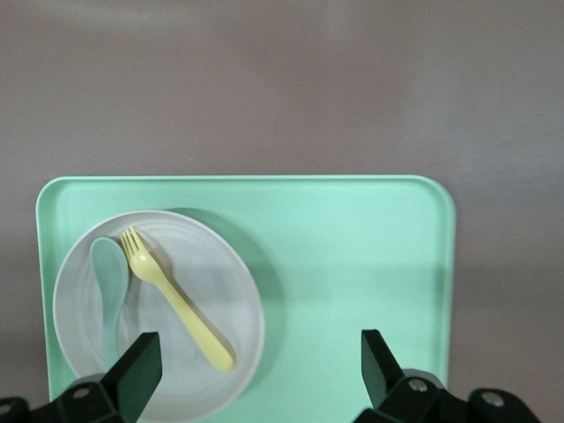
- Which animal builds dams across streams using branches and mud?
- The beaver.
- What is the true 3D distance from the tray seen at <352, 265> to the surface at <243, 158>? Answer in centimeters. Use a full sentence.
- Measured in 3D, the distance from the tray seen at <352, 265> to the surface at <243, 158> is 13.6 cm.
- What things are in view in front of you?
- I can see a mint-green tray, a whitish plate, a yellow fork, a grey-green spoon and my black gripper fingers.
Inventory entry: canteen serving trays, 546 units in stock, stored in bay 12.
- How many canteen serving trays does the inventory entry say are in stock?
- 546 units.
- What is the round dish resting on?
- The mint-green tray.
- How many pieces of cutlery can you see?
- I can see two pieces of cutlery.
